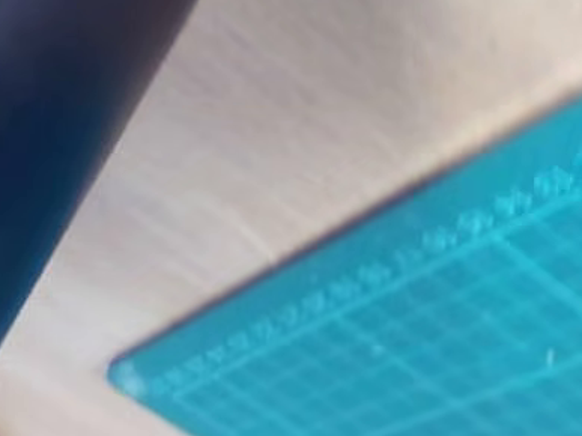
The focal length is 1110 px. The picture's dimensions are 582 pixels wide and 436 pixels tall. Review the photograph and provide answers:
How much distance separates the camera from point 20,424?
1.710ft

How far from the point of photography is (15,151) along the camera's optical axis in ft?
0.537

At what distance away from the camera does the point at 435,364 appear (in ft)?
1.270

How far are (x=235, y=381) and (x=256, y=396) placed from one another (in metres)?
0.011

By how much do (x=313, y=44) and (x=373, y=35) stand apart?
0.018 meters

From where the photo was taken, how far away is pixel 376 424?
1.393 feet

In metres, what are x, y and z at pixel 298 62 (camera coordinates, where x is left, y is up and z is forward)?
(-0.002, 0.043, 0.309)

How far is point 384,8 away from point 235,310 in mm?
151

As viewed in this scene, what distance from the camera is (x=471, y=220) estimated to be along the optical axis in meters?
0.331

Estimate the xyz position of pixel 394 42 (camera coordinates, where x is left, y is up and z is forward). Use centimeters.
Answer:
(-2.7, 4.6, 29.5)

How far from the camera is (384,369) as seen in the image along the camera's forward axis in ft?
1.308

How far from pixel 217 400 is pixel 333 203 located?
5.28 inches

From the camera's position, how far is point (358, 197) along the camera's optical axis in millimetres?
343

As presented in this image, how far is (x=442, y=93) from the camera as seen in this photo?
0.991 feet

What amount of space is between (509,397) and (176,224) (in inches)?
5.14

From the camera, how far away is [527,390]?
0.381m

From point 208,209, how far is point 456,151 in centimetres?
9.2

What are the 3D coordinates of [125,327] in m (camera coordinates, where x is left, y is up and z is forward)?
(0.065, -0.043, 0.436)
